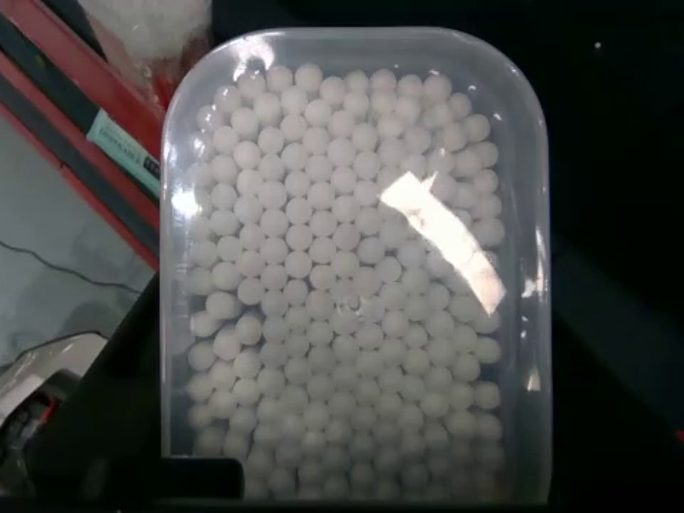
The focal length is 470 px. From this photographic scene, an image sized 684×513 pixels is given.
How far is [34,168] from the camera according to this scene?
128.8cm

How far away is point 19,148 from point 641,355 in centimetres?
156.2

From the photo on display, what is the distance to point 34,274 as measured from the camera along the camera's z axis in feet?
3.985

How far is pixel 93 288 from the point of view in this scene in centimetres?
121.6

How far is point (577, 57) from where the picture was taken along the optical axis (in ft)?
1.242

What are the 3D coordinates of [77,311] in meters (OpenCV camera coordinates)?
(-0.723, 0.150, 1.199)

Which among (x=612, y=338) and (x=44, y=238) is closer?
(x=612, y=338)

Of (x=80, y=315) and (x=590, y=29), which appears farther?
(x=80, y=315)

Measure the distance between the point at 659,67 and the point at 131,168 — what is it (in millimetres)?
691

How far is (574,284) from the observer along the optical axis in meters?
0.344

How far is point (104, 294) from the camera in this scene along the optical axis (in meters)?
1.212

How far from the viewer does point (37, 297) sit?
1202 mm

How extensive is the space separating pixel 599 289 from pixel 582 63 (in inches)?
6.96

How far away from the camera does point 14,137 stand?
1.300 metres

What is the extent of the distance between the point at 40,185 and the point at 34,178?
0.097 ft

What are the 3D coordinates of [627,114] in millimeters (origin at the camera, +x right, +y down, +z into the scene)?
(214, -107, 373)

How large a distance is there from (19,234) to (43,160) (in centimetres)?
23.5

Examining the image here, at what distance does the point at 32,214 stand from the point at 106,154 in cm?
70.1

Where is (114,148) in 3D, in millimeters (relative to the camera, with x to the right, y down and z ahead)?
(-381, -180, 741)

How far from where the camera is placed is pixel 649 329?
0.343 m

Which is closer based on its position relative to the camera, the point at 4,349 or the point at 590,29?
the point at 590,29
